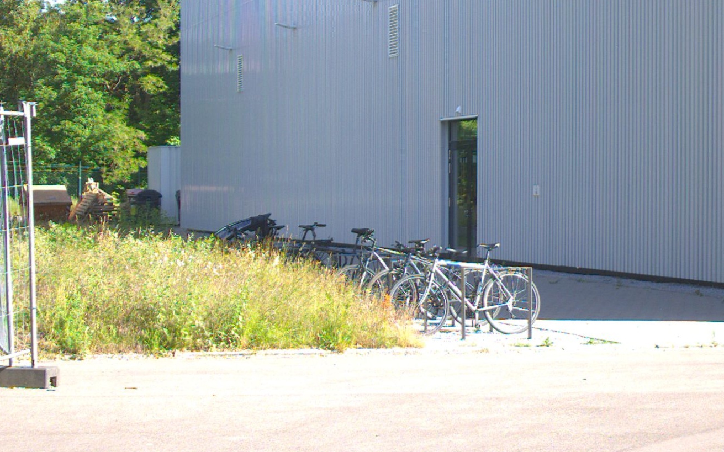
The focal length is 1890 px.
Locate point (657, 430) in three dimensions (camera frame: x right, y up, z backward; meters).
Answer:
(1.81, -1.25, -11.60)

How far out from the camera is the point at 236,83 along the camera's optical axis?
62.2 meters

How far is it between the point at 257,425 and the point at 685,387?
394 centimetres

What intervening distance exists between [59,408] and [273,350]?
5380 millimetres

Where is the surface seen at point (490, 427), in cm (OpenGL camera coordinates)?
(80, -124, -1172)

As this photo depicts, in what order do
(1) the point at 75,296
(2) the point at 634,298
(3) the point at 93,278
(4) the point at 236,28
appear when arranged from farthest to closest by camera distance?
(4) the point at 236,28
(2) the point at 634,298
(3) the point at 93,278
(1) the point at 75,296

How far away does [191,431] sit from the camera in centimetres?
1140

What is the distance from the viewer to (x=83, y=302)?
17.6 meters

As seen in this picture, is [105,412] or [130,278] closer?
[105,412]

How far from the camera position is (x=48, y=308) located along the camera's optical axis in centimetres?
1778

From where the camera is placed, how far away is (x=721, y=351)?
60.8 feet

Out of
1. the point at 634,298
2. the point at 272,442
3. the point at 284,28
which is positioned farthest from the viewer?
the point at 284,28

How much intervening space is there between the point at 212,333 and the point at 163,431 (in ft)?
21.2

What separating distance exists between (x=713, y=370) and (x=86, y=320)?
18.7ft

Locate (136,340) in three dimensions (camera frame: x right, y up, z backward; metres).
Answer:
(-2.09, -1.05, -17.56)

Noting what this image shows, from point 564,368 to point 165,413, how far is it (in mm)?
4908

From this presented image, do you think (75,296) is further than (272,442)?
Yes

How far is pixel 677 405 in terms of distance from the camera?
1287cm

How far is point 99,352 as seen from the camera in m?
17.2

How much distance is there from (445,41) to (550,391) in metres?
27.8

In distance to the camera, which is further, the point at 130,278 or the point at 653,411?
the point at 130,278

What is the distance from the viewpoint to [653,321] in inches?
874

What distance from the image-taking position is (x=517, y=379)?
1475 centimetres
